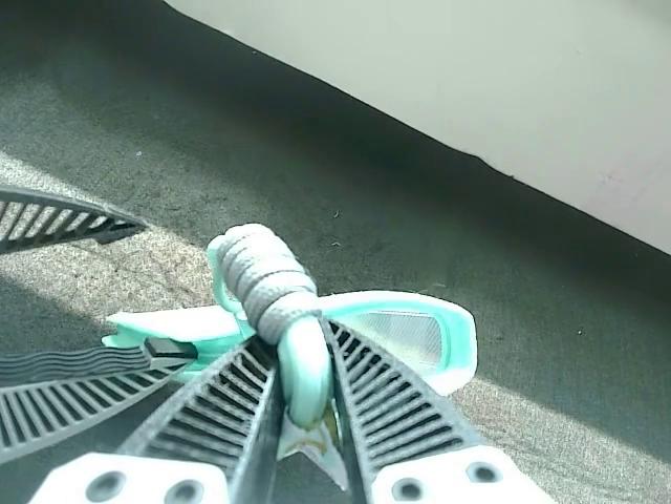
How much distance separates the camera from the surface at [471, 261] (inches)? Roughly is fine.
18 inches
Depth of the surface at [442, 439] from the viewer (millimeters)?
87 millimeters
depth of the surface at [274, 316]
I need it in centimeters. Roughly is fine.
11 centimeters
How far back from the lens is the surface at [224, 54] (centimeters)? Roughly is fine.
51 centimeters
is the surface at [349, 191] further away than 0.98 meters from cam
Nope
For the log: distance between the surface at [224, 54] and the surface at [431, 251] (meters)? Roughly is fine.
0.31 meters
